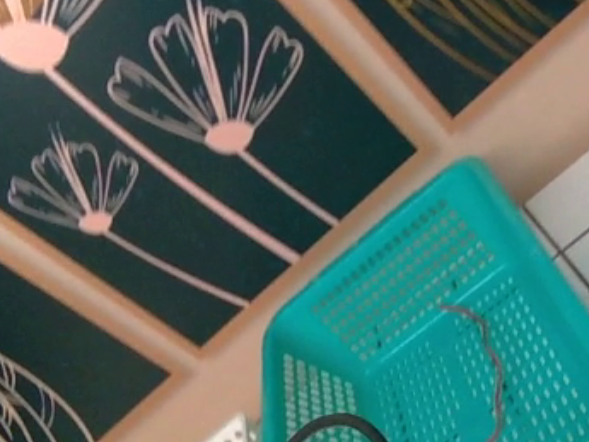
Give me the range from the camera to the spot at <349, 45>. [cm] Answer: 59.7cm
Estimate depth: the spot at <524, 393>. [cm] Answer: 49.1cm
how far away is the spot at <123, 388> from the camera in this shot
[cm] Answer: 73.4cm
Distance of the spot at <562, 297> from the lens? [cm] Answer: 38.2cm
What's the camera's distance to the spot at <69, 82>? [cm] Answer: 59.7cm
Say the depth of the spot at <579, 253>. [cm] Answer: 54.9cm
